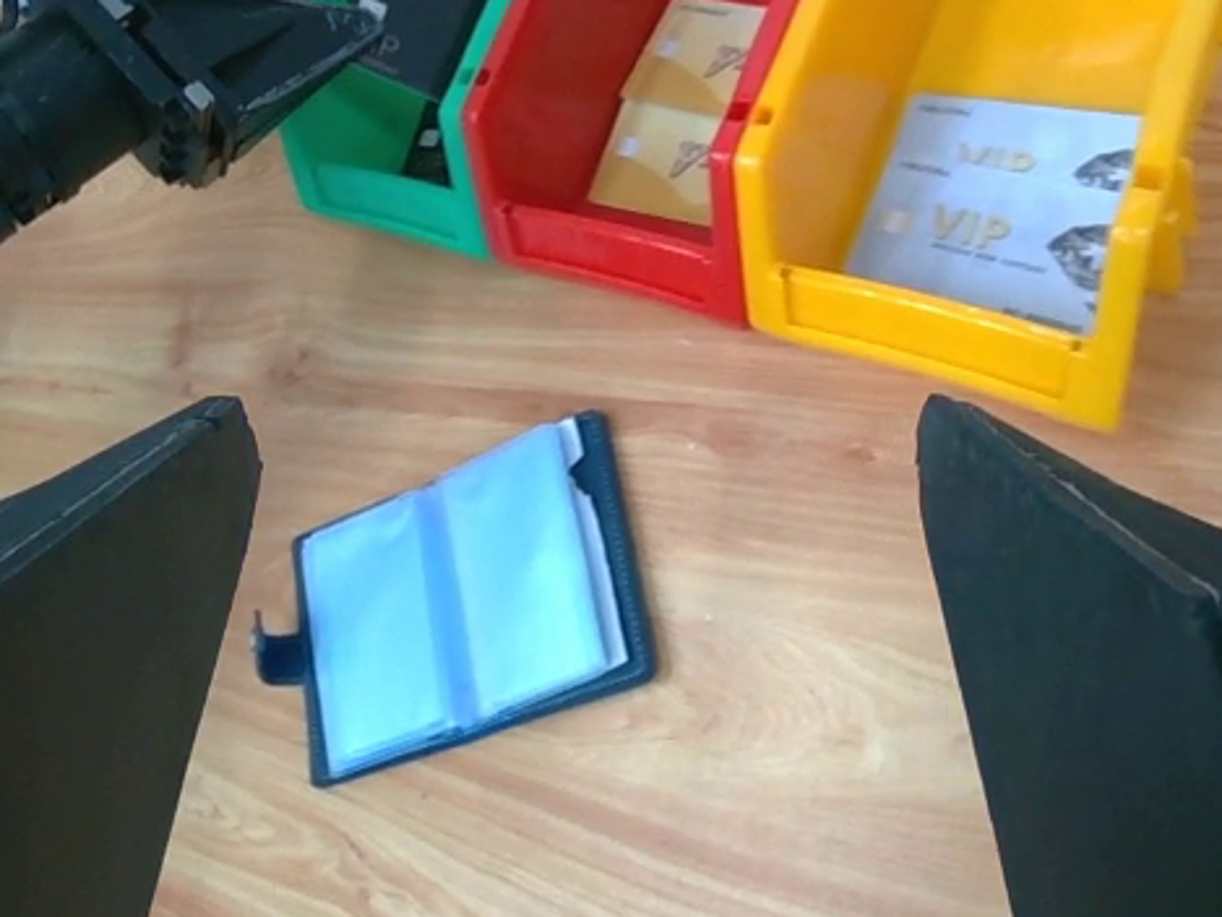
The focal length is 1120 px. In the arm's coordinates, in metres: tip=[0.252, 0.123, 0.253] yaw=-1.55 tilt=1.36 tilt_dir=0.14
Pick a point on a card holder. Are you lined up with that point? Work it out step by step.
Card holder: at (467, 590)
Spot straight below the gripper: (961, 662)
Error right in the picture ~ -0.177 m
Error up in the picture ~ 0.038 m
Picture right, in the arm's axes = (cos(yaw), sin(yaw)) = (cos(-1.55), sin(-1.55)) = (0.021, -1.000)
Picture up, in the arm's axes = (-sin(yaw), cos(yaw)) = (1.000, 0.021)
Move = error right * picture right + error up * picture up = -0.177 * (0.021, -1.000) + 0.038 * (1.000, 0.021) = (0.034, 0.178) m
Target = tip + move = (0.252, 0.123) + (0.034, 0.178) = (0.286, 0.301) m
Length of the move = sqrt(0.034**2 + 0.178**2) = 0.181 m
Lined up (within 0.02 m)? 0.181 >= 0.02, so no
